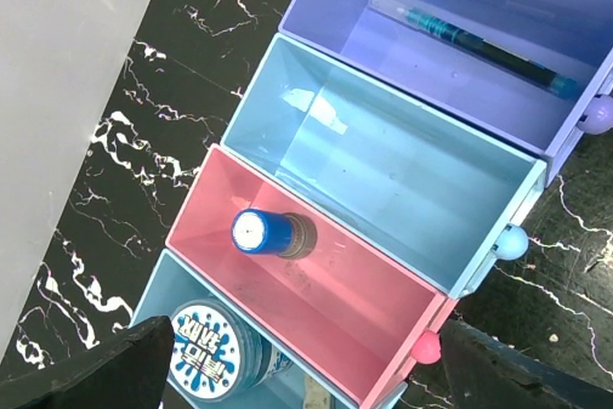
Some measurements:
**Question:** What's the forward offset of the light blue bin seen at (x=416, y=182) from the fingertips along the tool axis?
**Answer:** About 156 millimeters, forward only.

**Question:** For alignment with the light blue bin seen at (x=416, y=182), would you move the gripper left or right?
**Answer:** Right, no doubt.

